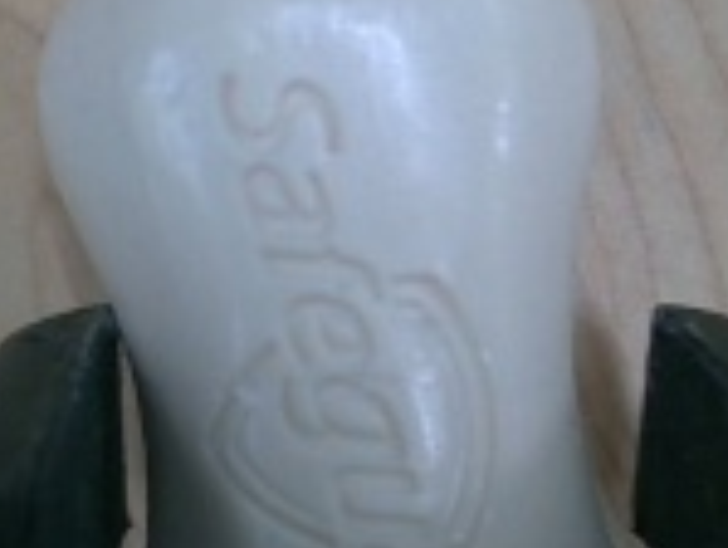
[request] Depth of the point at (x=46, y=521) from the viewer in cm?
[reply] 6.7
[request] From this vantage point, how far off is the point at (x=559, y=173) in cm?
[reply] 8.2
[request] Would you say the point at (x=642, y=251) is behind the point at (x=188, y=51), depth-wise, from the camera's view?
[reply] yes
[request] depth of the point at (x=500, y=134)
Give it in cm.
[reply] 7.8
[request] Checking: how far is the point at (x=637, y=217) from my camera right now in cm?
[reply] 11.7
[request] Does the point at (x=217, y=521) lie beyond 14 centimetres of the camera?
[reply] no
[request] How far is the point at (x=217, y=521) located from the point at (x=188, y=51) in cm?
[reply] 3.4
